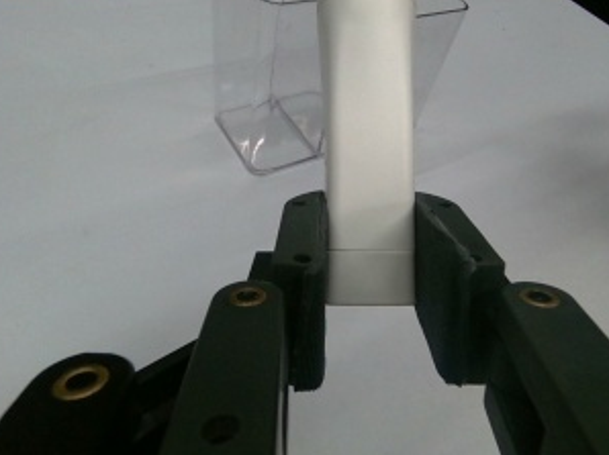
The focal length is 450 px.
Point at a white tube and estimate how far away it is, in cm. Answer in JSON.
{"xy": [368, 156], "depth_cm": 9.2}
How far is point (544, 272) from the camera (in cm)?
25.3
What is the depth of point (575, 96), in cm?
38.1
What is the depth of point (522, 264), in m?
0.25
